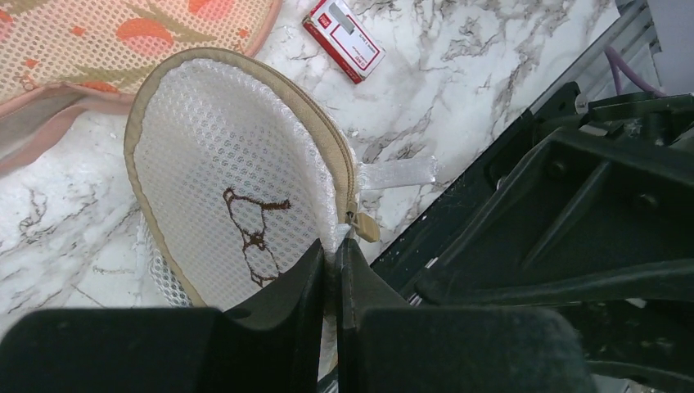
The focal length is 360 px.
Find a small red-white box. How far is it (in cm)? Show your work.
Location: (333, 26)
Opposite edges: (328, 52), (360, 23)
Span in the image = √((360 − 328)² + (52 − 23)²) = 43 px
Real span ≈ 3.9 cm
Distance = focal length × real span ÷ span in the image = 360 × 3.9 ÷ 43 = 32.7 cm
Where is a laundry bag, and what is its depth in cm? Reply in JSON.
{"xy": [246, 173], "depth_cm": 15.4}
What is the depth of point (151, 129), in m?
0.18
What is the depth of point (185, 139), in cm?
16.8
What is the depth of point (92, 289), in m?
0.25
